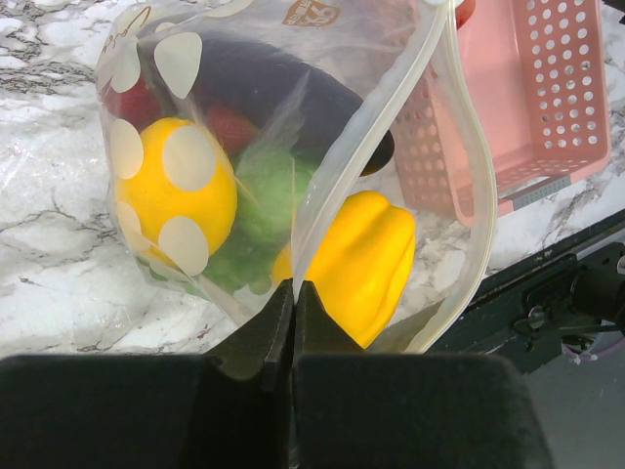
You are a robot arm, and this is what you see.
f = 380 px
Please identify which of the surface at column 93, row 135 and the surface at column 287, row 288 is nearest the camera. The surface at column 287, row 288.
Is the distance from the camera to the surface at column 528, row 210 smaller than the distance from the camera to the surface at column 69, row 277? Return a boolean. False
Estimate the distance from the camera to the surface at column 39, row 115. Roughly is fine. 27 cm.
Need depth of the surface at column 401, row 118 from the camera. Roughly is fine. 35 cm.
